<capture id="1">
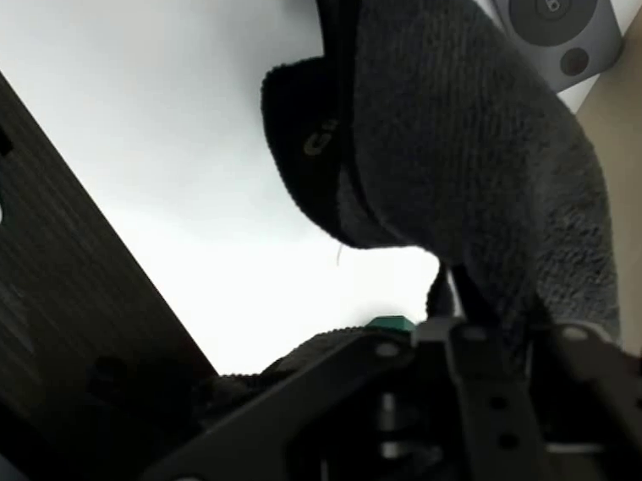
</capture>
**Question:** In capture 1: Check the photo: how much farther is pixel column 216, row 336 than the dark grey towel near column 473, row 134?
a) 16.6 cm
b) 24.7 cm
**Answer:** b

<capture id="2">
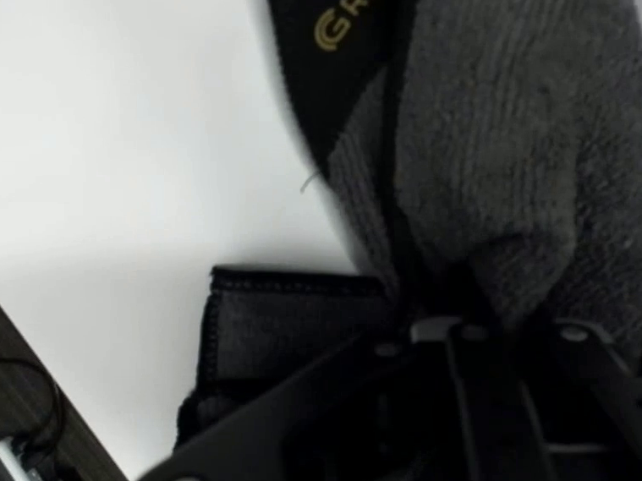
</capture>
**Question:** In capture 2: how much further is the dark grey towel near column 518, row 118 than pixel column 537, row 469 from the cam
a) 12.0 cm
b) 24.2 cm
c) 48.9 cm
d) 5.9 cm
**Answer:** d

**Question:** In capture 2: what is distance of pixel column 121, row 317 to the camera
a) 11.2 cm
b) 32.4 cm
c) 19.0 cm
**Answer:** c

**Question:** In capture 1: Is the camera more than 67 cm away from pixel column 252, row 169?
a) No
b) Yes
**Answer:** a

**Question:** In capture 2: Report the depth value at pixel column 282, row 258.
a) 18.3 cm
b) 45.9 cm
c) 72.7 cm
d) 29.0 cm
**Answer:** a

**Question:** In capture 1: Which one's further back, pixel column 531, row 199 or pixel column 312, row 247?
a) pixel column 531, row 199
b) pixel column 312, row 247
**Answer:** b

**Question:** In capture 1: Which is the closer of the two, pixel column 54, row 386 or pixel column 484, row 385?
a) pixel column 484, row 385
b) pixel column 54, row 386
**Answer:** a

